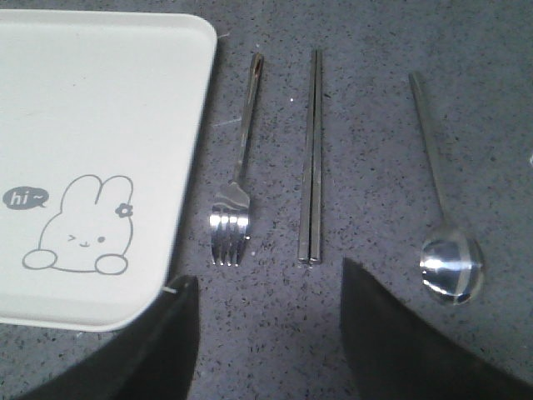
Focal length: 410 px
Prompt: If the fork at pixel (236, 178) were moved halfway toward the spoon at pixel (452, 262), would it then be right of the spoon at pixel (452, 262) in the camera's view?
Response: No.

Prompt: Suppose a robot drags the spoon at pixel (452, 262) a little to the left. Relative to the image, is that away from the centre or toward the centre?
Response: Toward the centre.

